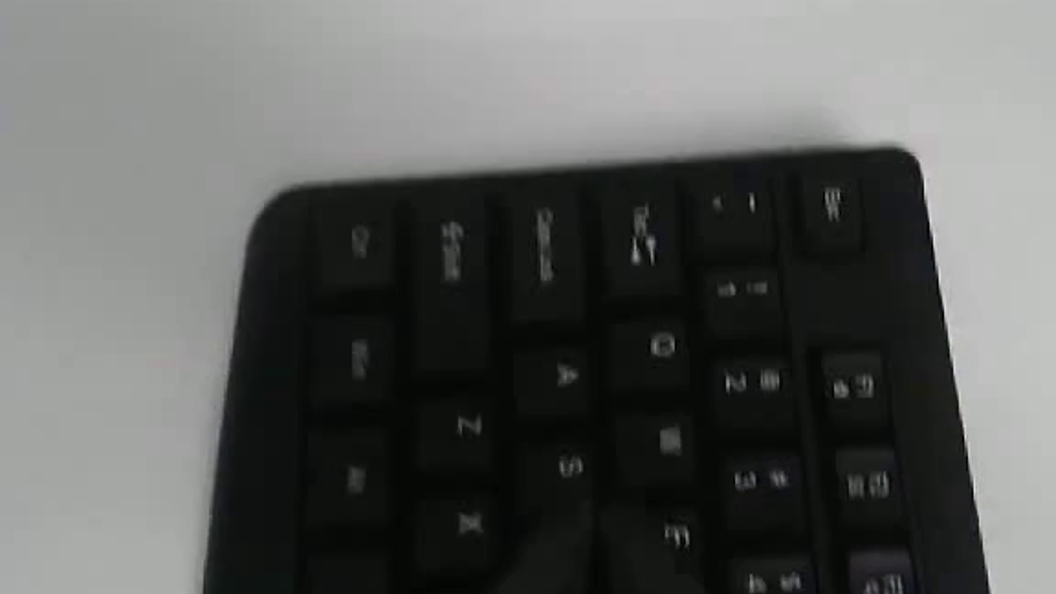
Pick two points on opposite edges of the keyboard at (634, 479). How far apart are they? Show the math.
Real size ≈ 14.1 cm
Edges: (217, 474), (968, 483)
Size in pixels = √((968 − 217)² + (483 − 474)²) = 751 px
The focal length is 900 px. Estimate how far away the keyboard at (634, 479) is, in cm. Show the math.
Distance = focal length × real size / size in pixels = 900 × 14.1 / 751 = 16.9 cm
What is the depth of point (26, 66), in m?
0.210
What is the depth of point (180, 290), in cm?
19.5
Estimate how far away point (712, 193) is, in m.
0.180
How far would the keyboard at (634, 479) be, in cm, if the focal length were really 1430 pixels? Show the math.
Distance = focal length × real size / size in pixels = 1430 × 14.1 / 751 = 26.8 cm
